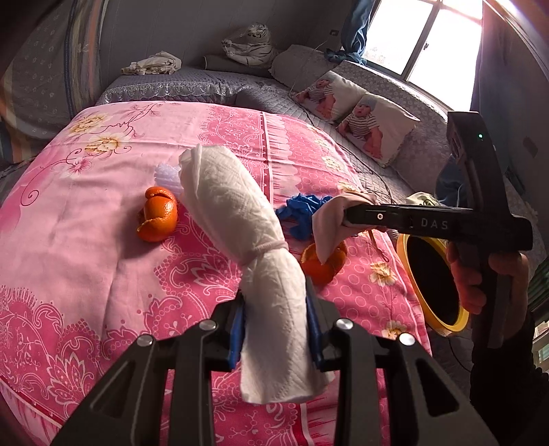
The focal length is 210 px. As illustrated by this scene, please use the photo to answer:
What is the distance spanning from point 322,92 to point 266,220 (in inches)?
54.56

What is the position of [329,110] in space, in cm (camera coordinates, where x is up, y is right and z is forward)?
(75.6, 34.0, 110.5)

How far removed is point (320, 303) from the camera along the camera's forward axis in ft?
0.309

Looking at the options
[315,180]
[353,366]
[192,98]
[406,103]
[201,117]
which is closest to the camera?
[353,366]

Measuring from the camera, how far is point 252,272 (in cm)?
9.9

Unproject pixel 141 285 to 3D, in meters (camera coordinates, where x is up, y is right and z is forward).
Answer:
(-0.049, -0.125, 0.165)

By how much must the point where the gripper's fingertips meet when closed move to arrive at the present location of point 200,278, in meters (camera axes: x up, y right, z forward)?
(-0.009, -0.072, 0.063)

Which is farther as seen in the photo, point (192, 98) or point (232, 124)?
point (192, 98)

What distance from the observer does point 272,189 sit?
0.307m

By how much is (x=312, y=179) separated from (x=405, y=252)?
22.1 cm

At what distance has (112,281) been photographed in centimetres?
15.5

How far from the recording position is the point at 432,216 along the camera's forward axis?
11.5cm

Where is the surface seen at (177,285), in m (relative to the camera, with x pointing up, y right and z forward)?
(-0.049, -0.091, 0.180)

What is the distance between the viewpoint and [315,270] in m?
0.208

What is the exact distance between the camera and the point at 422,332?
21.7 cm

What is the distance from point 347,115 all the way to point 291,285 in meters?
1.341

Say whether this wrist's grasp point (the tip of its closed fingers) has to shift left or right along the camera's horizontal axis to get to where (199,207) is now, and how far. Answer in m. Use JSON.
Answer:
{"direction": "left", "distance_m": 0.041}

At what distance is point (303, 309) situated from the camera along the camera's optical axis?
0.090m

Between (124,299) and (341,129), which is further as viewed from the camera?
(341,129)

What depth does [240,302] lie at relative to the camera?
96 mm

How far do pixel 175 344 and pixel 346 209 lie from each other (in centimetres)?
17.9

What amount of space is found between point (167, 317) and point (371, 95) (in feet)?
4.524

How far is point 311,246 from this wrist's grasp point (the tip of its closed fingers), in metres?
0.125

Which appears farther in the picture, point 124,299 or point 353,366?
point 124,299

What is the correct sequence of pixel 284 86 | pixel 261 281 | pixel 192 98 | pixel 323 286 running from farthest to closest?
pixel 284 86 → pixel 192 98 → pixel 323 286 → pixel 261 281

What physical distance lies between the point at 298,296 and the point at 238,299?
0.029 m

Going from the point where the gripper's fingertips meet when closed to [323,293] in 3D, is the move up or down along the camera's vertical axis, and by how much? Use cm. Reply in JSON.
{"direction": "down", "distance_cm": 2.9}
